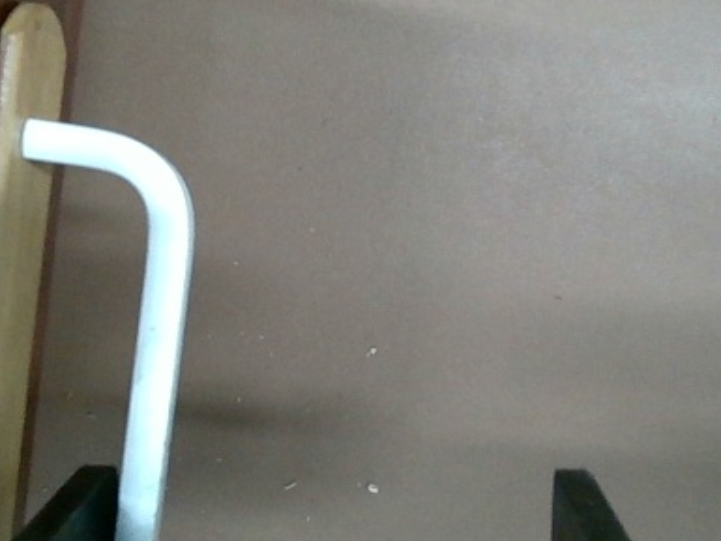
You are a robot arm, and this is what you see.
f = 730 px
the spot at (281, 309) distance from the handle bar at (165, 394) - 14.8 cm.
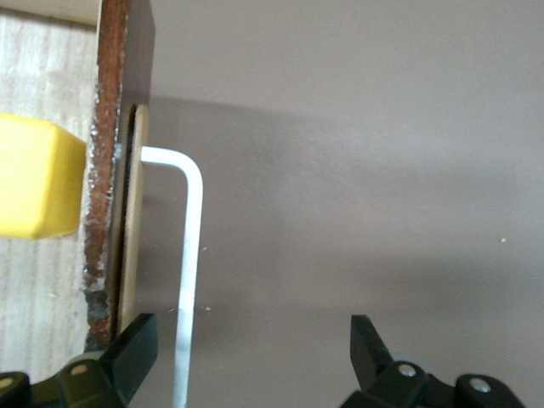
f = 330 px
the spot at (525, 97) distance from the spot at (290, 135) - 27.1 cm.
